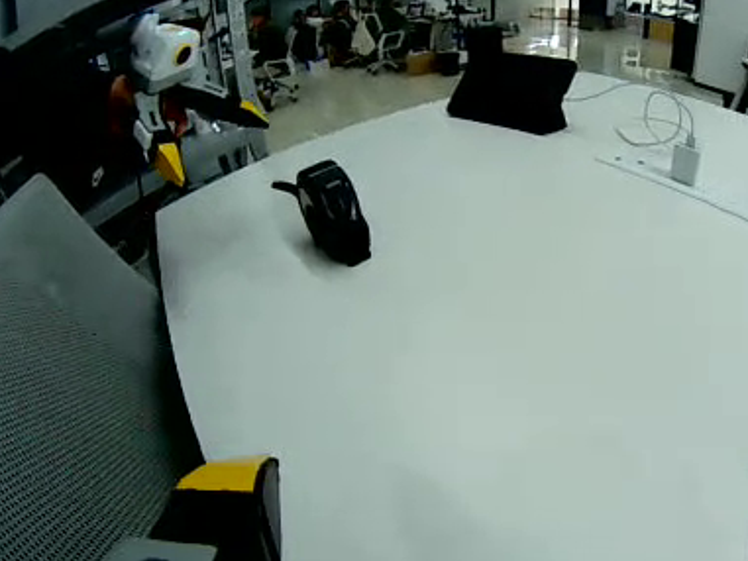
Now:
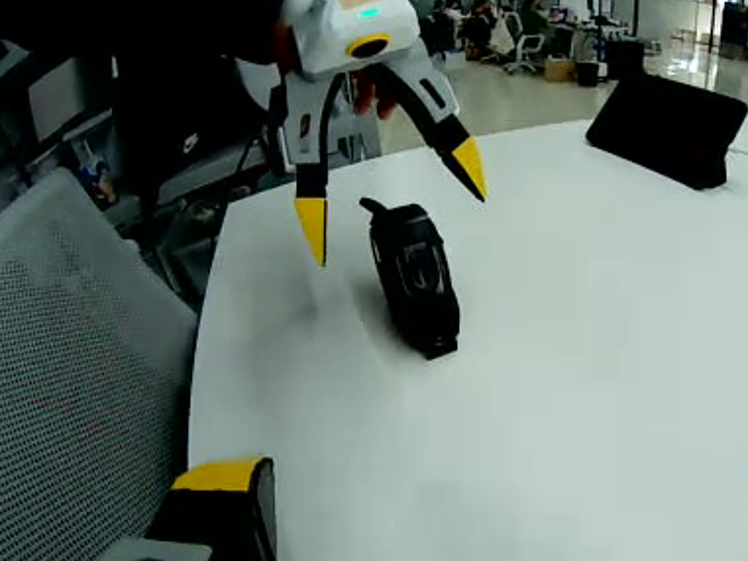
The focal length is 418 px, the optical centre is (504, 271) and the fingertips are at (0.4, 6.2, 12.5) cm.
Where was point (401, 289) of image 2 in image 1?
[326, 215]
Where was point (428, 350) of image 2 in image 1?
[350, 258]
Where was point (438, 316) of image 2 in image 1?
[353, 233]
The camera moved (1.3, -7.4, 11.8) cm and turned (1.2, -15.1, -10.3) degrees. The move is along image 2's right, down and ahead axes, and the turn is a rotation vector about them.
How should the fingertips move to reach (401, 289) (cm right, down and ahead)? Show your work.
Match in image 1: (326, 215)
Lens distortion: too large to triangulate
Estimated depth ≈ 27.0 cm
Right of the camera ≈ -6.8 cm
Down from the camera ≈ 1.2 cm
Offset = (right, down, depth) − fingertips = (-6.8, 1.2, 27.0) − (0.4, 6.2, 12.5) = (-7.2, -5.0, 14.5) cm
If I closed now, would that point be between the fingertips? no
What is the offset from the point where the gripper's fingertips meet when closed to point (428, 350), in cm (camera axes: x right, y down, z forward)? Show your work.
Match in image 1: (350, 258)
Lens distortion: small
Corrected for the turn = (350, 258) rotated by (-1.2, 15.1, 10.3) degrees = (470, 251)
Disparity in y = 251 − 350 = -99 px
Pixels from centre = 251 − 271 = -20 px
Depth = (focal length × move down − pixels from centre × move ahead) / disparity = (418 × (-7.4) − (-20) × 11.8) / (-99) = (-3093.2 − (-236)) / (-99) = -2857.2 / (-99) = 28.9 cm
Right of the camera ≈ -5.4 cm
Down from the camera ≈ 5.6 cm
Offset = (right, down, depth) − fingertips = (-5.4, 5.6, 28.9) − (0.4, 6.2, 12.5) = (-5.8, -0.6, 16.4) cm
If I closed now, would that point be between the fingertips? no
